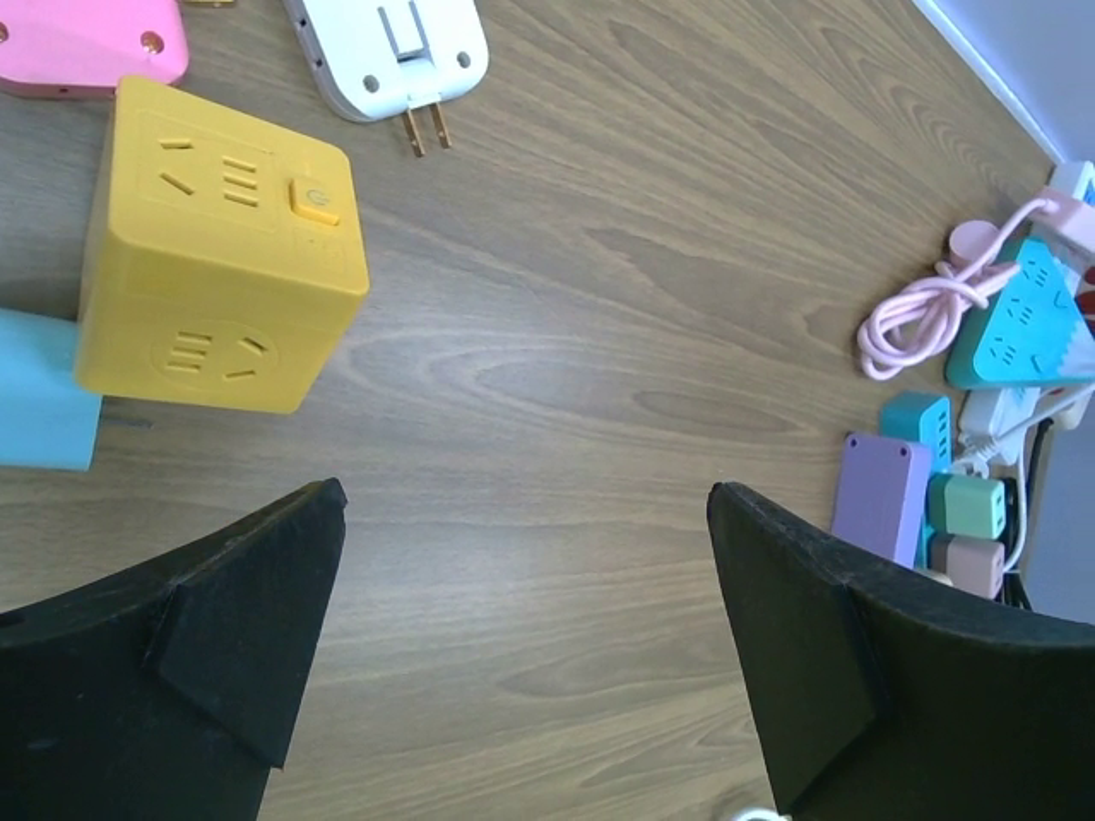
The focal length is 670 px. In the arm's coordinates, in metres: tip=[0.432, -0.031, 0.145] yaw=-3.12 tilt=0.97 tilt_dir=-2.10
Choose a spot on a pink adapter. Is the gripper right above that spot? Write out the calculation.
Pink adapter: at (62, 47)
Spot straight below the gripper: (328, 433)
Gap right in the picture ≈ -0.075 m
Gap up in the picture ≈ 0.113 m
Picture right, in the arm's axes = (cos(yaw), sin(yaw)) = (cos(-3.12), sin(-3.12)) = (-1.000, -0.022)
Picture up, in the arm's axes = (-sin(yaw), cos(yaw)) = (0.022, -1.000)
Move = gap right × picture right + gap up × picture up = -0.075 × (-1.000, -0.022) + 0.113 × (0.022, -1.000) = (0.077, -0.111) m
Target = tip + move = (0.432, -0.031) + (0.077, -0.111) = (0.509, -0.142) m
Length of the move = √(0.077² + (-0.111)²) = 0.135 m
Lined up (within 0.02 m)? 0.135 ≥ 0.02, so no
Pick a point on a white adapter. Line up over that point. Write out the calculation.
White adapter: at (389, 59)
Spot straight below the gripper: (328, 433)
Gap right in the picture ≈ 0.019 m
Gap up in the picture ≈ 0.132 m
Picture right, in the arm's axes = (cos(yaw), sin(yaw)) = (cos(-3.12), sin(-3.12)) = (-1.000, -0.022)
Picture up, in the arm's axes = (-sin(yaw), cos(yaw)) = (0.022, -1.000)
Move = gap right × picture right + gap up × picture up = 0.019 × (-1.000, -0.022) + 0.132 × (0.022, -1.000) = (-0.016, -0.132) m
Target = tip + move = (0.432, -0.031) + (-0.016, -0.132) = (0.416, -0.163) m
Length of the move = √((-0.016)² + (-0.132)²) = 0.133 m
Lined up to begin with (within 0.02 m)? 0.133 ≥ 0.02, so no
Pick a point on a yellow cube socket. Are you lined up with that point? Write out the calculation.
Yellow cube socket: at (226, 274)
Spot straight below the gripper: (328, 433)
Gap right in the picture ≈ -0.049 m
Gap up in the picture ≈ 0.049 m
Picture right, in the arm's axes = (cos(yaw), sin(yaw)) = (cos(-3.12), sin(-3.12)) = (-1.000, -0.022)
Picture up, in the arm's axes = (-sin(yaw), cos(yaw)) = (0.022, -1.000)
Move = gap right × picture right + gap up × picture up = -0.049 × (-1.000, -0.022) + 0.049 × (0.022, -1.000) = (0.050, -0.048) m
Target = tip + move = (0.432, -0.031) + (0.050, -0.048) = (0.482, -0.079) m
Length of the move = √(0.050² + (-0.048)²) = 0.069 m
Lined up (within 0.02 m)? 0.069 ≥ 0.02, so no
